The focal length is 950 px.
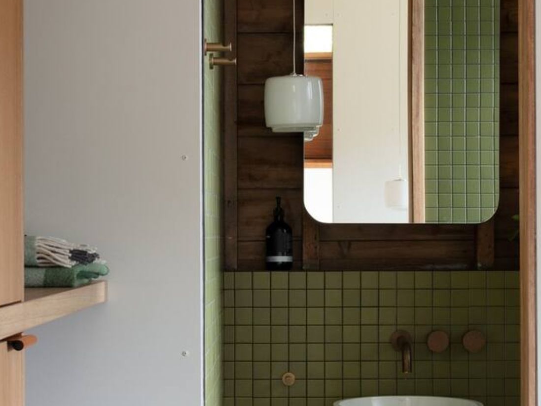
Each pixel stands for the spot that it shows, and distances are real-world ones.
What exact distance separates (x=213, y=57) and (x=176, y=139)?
0.36 meters

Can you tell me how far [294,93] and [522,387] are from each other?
0.99 m

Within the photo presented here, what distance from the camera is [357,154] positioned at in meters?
2.75

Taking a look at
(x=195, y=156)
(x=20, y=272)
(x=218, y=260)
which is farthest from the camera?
(x=218, y=260)

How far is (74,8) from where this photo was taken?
86.5 inches

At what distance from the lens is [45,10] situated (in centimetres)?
219

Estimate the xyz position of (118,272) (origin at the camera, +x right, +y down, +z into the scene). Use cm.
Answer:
(-34, 16, 218)

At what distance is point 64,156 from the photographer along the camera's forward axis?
2.19 metres

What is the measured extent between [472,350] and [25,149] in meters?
1.35

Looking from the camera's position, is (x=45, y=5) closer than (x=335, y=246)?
Yes

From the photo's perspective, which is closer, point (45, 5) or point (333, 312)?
point (45, 5)

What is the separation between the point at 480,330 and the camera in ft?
8.96

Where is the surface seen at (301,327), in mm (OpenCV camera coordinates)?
(90, 362, 2775)

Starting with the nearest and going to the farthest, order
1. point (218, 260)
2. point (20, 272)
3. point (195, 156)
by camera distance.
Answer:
point (20, 272)
point (195, 156)
point (218, 260)

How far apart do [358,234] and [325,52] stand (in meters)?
0.54

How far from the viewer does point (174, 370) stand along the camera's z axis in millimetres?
2166

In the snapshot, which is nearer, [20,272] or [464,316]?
[20,272]

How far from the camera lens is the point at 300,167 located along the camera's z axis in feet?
9.15

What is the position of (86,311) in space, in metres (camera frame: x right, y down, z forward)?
(-0.41, 0.24, 2.18)

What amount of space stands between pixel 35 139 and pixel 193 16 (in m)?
0.45

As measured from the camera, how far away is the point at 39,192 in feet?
7.20

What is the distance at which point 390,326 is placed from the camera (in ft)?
9.06

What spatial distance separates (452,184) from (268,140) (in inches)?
21.8
